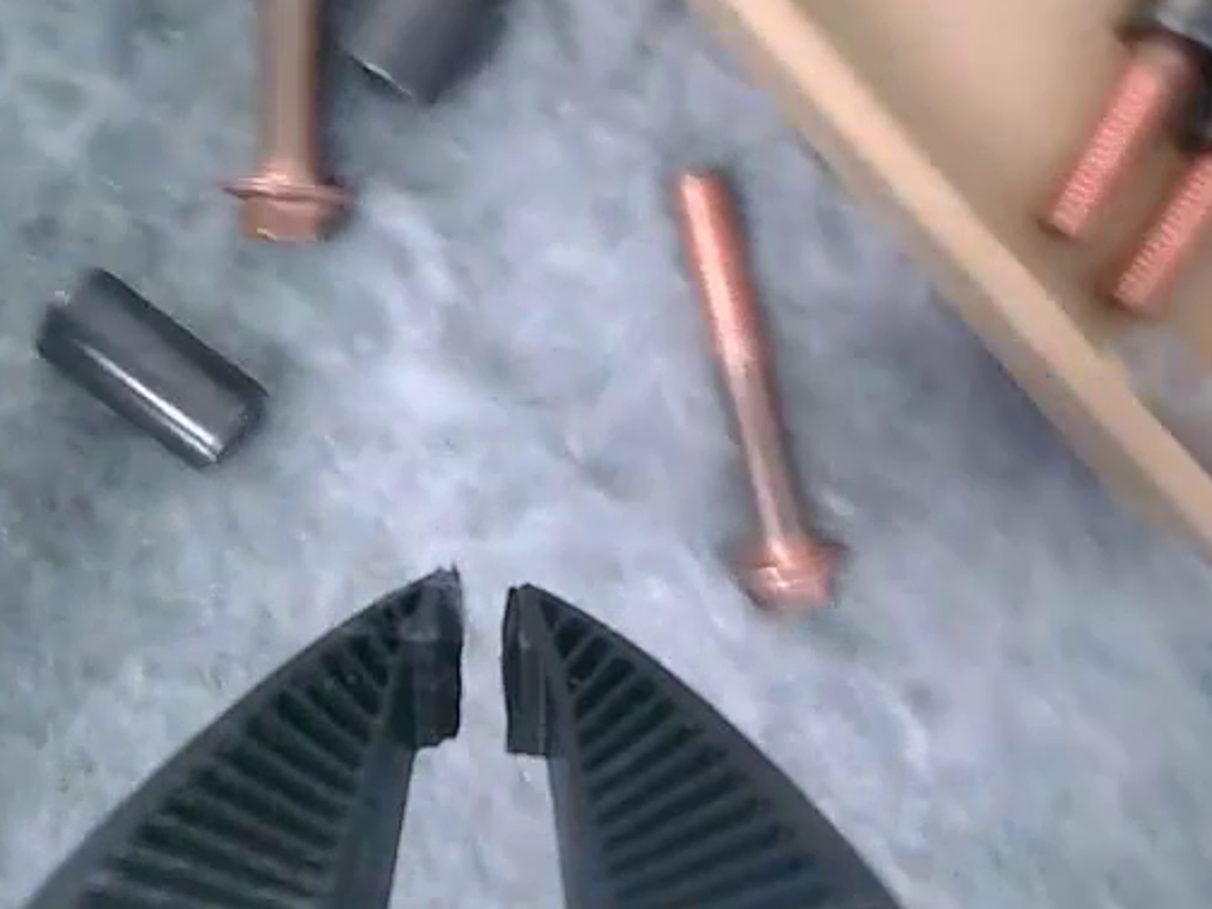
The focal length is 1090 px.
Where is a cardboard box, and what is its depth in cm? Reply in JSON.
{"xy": [927, 8], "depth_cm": 20.0}
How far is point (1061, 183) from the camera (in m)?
0.203
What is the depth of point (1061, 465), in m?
0.197
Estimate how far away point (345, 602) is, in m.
0.212
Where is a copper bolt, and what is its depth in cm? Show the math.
Location: (789, 568)
Endpoints: (722, 182), (796, 604)
Span in pixels = √((796 − 722)² + (604 − 182)²) = 428 px
Real span ≈ 7.8 cm
Depth = focal length × real span / span in pixels = 1090 × 7.8 / 428 = 19.9 cm
